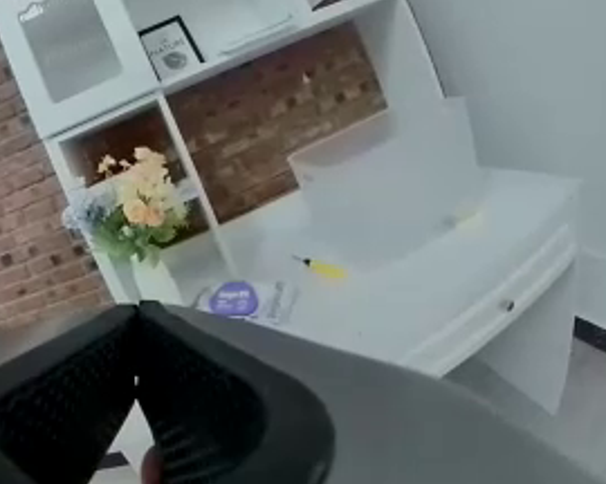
1. Which is nearer to us in this shot, the spot at pixel 248,229 or the spot at pixel 445,205?
That's the spot at pixel 445,205.
2. Distance of the spot at pixel 86,272 from the lens (cm)?
Looks like 98.1 cm.
3. How far apart, point to point, are the spot at pixel 445,205 and the spot at pixel 326,209 (cm)?
About 26.9 cm apart.
4. Depth to the spot at pixel 331,261, please. Answer in cm.
Somewhere near 83.6 cm.
5. Taking the spot at pixel 66,408 as the closer one, how much farther is the spot at pixel 326,209 (cm)?
Close to 64.0 cm.
6. distance camera the spot at pixel 88,164
Answer in cm.
Estimated at 82.1 cm.
7. What is the distance between the spot at pixel 66,408 and the spot at pixel 331,261, measured point to point (cm)?
About 77.4 cm.
